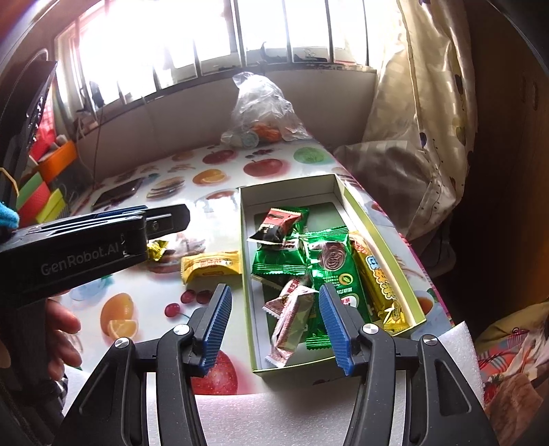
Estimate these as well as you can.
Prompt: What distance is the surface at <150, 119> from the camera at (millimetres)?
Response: 520 mm

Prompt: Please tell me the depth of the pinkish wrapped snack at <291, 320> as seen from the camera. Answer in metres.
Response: 0.156 m

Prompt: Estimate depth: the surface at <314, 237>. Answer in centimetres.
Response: 22.2 cm

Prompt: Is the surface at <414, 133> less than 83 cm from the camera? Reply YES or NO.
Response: YES

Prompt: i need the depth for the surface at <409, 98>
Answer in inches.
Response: 18.4 in

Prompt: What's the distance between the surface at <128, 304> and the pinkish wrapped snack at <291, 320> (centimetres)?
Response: 20.9 cm

